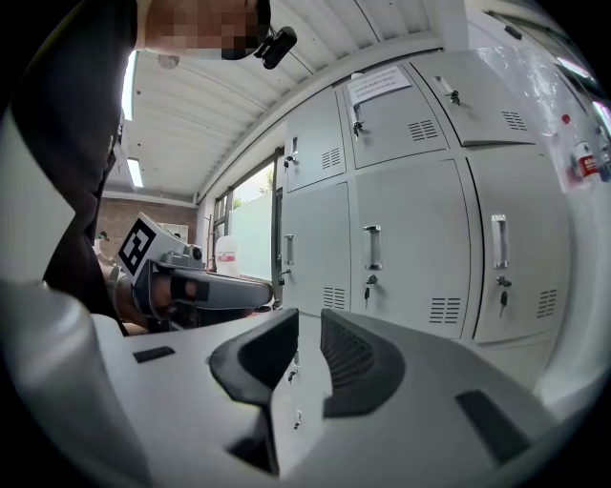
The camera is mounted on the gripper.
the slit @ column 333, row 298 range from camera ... 0.40 m
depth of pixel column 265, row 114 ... 1.51 m
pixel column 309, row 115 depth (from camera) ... 0.53 m
